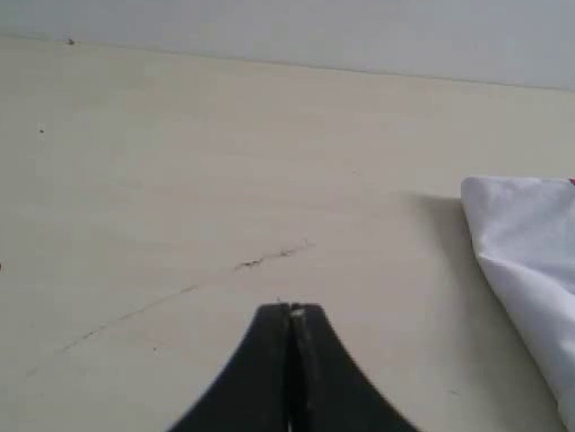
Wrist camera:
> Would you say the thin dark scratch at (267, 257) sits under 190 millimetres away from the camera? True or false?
False.
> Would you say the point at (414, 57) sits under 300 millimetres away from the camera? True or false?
False.
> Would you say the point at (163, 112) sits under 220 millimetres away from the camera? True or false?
False.
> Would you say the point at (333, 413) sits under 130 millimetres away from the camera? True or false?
True.
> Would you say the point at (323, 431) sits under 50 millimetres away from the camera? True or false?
False.
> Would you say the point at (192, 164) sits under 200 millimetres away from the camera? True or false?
False.
